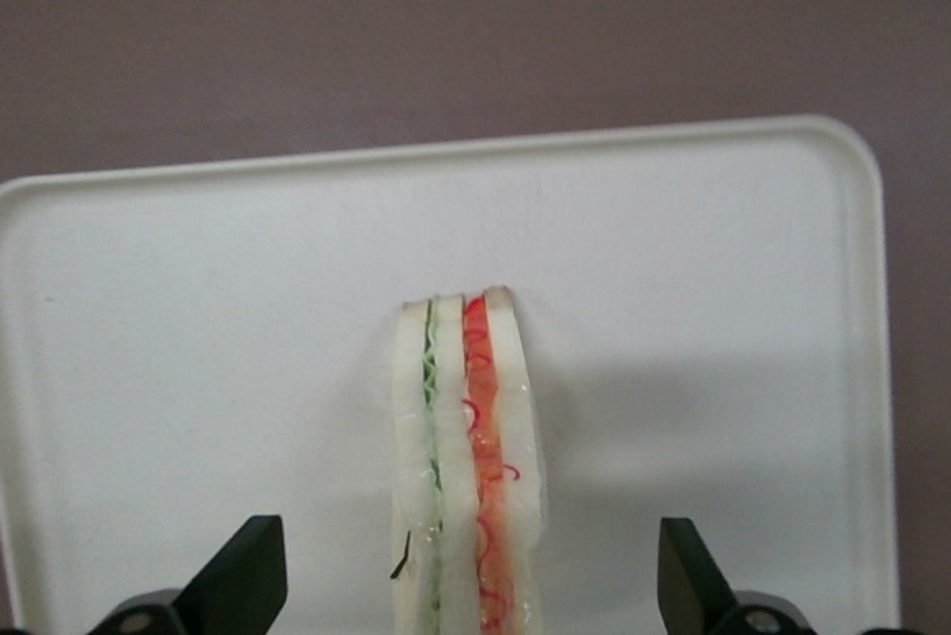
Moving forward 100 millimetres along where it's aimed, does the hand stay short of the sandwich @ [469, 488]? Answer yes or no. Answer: No.
